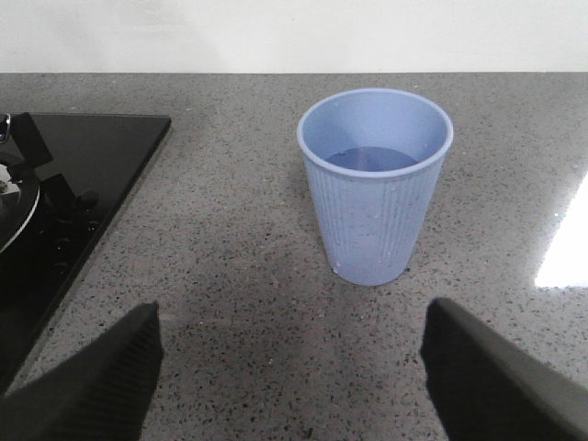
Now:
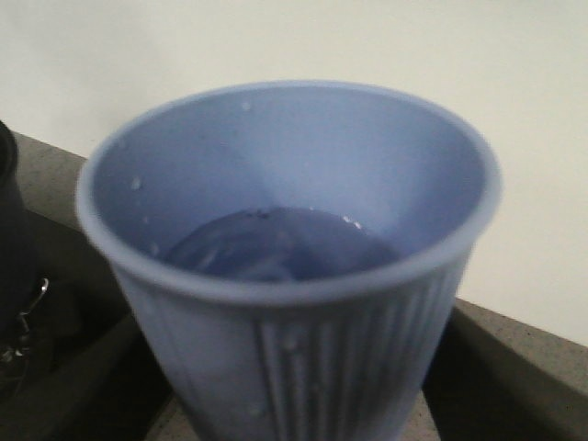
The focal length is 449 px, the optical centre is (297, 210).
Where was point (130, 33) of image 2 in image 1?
out of view
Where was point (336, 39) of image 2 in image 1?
out of view
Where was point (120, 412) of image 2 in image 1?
on the gripper
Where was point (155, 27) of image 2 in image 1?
out of view
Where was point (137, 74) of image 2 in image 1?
out of view
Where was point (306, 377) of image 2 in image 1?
moved
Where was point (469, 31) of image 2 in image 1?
out of view
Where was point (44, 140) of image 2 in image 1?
out of view
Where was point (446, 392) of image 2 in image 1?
on the gripper
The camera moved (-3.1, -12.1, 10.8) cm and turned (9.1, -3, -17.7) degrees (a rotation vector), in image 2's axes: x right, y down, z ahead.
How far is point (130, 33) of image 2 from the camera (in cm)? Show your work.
Same point in image 1: out of view, so can't triangulate
Depth ≈ 40.4 cm
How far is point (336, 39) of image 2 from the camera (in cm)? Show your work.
Same point in image 1: out of view, so can't triangulate
Depth ≈ 34.6 cm
